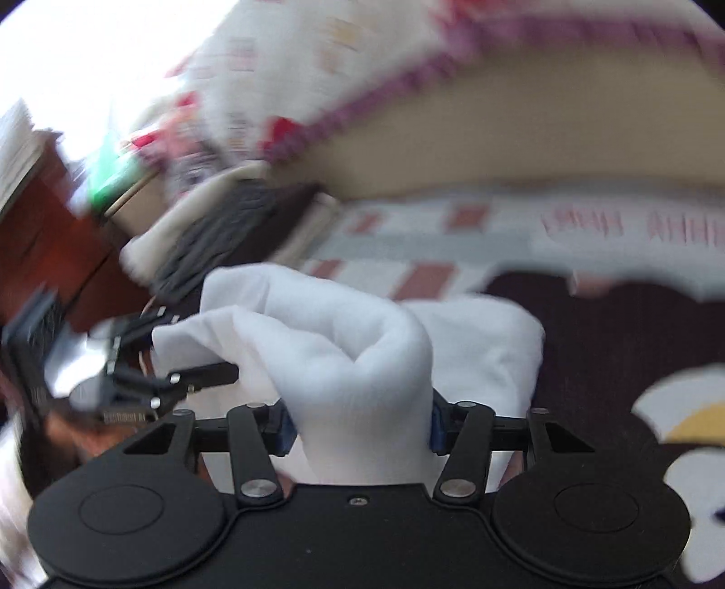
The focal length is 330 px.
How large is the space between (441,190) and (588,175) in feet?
0.813

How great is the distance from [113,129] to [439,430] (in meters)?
1.491

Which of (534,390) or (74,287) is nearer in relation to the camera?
(534,390)

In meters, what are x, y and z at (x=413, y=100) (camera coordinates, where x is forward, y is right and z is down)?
(0.412, 0.079, -0.313)

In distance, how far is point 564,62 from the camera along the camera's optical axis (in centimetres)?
24.0

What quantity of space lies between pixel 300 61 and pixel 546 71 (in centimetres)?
38.9

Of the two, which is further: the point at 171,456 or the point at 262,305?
the point at 262,305

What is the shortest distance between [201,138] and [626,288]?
1005 millimetres

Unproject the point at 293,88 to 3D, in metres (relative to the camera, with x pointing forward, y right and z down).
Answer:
(0.499, -0.117, -0.412)

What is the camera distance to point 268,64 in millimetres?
480

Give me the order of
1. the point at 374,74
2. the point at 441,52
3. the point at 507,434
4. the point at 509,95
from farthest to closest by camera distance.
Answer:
1. the point at 374,74
2. the point at 509,95
3. the point at 441,52
4. the point at 507,434

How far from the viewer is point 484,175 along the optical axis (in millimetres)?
448

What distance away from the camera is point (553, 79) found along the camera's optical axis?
265mm

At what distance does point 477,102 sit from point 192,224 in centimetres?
45.6

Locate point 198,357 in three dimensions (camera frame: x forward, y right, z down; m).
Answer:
(0.201, -0.104, 0.026)

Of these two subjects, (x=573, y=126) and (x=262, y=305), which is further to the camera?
(x=573, y=126)

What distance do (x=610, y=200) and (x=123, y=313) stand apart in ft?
3.215

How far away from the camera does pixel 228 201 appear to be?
50.7 cm

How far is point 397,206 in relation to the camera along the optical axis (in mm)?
567

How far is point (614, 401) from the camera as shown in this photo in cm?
18.2

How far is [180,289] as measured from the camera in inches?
19.10

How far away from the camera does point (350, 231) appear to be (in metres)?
0.589

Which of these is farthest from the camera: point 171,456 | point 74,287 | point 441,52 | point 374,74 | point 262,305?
point 74,287
